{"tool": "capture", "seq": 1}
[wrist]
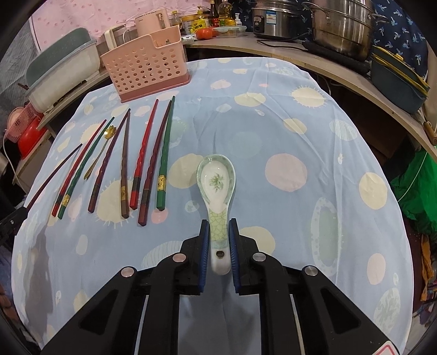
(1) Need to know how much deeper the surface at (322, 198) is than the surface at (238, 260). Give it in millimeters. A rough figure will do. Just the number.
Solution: 70
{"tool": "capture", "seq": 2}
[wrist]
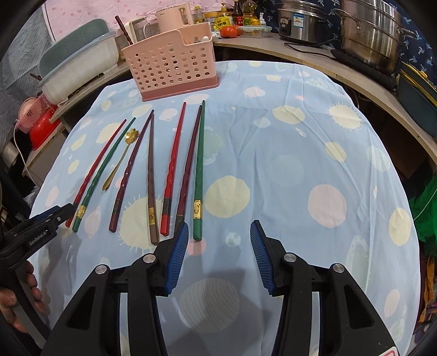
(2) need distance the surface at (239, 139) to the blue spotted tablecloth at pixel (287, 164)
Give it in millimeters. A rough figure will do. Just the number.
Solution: 70
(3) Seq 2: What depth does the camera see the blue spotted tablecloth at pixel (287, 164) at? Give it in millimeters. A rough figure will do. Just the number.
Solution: 180
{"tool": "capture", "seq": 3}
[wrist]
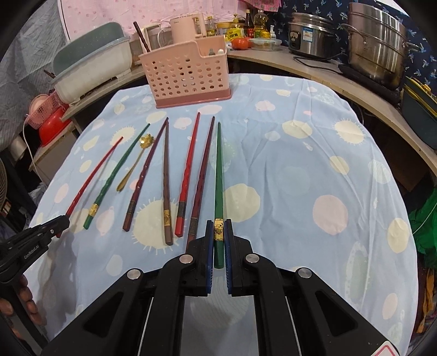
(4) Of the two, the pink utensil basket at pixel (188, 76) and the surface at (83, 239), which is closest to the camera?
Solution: surface at (83, 239)
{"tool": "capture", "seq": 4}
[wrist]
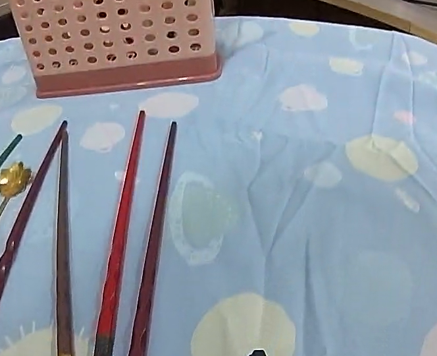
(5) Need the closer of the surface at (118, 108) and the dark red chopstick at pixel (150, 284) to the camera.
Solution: dark red chopstick at pixel (150, 284)
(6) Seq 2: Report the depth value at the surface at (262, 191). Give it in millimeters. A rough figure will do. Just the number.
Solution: 167
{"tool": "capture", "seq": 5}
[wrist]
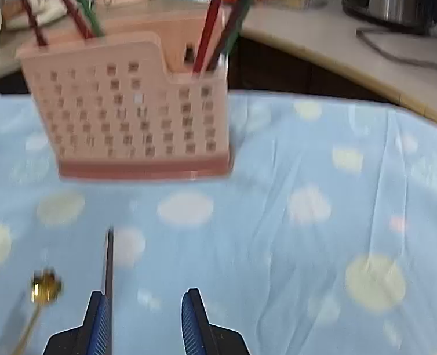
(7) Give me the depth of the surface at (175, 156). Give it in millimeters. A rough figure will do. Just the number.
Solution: 338
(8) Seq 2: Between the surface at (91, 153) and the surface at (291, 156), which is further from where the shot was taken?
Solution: surface at (91, 153)
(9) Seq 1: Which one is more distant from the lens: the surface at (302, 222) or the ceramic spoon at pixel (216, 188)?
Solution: ceramic spoon at pixel (216, 188)
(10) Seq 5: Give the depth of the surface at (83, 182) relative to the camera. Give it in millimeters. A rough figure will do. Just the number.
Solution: 351
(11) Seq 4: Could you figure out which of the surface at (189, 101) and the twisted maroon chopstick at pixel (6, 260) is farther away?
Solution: surface at (189, 101)
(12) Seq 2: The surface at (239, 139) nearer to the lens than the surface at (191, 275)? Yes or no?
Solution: no
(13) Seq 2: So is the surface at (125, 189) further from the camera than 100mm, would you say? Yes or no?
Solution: yes
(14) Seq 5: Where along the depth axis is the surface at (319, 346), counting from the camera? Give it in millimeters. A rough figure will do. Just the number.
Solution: 212
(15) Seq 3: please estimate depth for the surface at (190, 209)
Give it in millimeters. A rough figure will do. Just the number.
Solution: 185
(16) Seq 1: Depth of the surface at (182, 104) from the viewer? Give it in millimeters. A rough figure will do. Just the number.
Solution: 269
